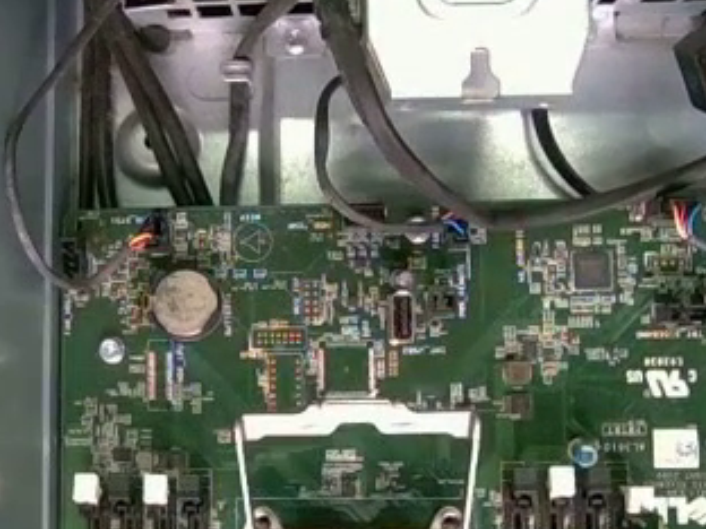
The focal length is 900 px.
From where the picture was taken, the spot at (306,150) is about 29.3 centimeters away.
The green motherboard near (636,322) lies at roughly 27.4 centimeters from the camera.
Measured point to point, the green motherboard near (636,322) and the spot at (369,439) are 8.7 centimeters apart.
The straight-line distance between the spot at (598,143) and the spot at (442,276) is 6.8 centimeters.
